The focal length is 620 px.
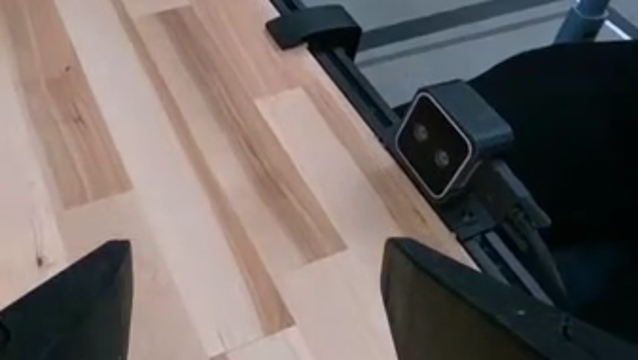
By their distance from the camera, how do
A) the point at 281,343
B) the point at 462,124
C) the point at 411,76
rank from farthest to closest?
the point at 411,76 → the point at 462,124 → the point at 281,343

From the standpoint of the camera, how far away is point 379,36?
1825 mm

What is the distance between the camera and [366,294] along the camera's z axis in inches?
11.93

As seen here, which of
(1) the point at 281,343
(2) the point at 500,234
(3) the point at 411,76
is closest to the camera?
(1) the point at 281,343

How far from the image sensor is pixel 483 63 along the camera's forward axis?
1.815 metres

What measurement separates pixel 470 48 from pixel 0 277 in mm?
1736

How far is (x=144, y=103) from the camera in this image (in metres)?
0.355

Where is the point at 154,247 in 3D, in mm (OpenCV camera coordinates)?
(-82, 33, 296)

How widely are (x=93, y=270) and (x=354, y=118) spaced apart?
0.978 feet

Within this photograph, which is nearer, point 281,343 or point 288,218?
point 281,343

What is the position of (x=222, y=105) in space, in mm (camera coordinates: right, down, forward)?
(-59, -45, 364)

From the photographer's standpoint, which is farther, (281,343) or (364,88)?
(364,88)

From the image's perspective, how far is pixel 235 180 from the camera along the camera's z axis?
0.330 m

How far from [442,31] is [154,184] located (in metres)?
1.688

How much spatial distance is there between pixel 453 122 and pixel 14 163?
0.229 meters

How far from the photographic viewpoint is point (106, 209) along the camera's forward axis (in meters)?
0.305

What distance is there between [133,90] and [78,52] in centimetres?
5.1

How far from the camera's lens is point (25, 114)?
0.334 metres

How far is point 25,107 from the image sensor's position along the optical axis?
1.106 ft

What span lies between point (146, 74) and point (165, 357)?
7.20 inches

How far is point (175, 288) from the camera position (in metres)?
0.286

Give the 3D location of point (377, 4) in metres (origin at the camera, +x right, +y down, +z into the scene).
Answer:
(0.172, -0.539, 1.928)

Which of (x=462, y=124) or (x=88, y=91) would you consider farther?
(x=88, y=91)
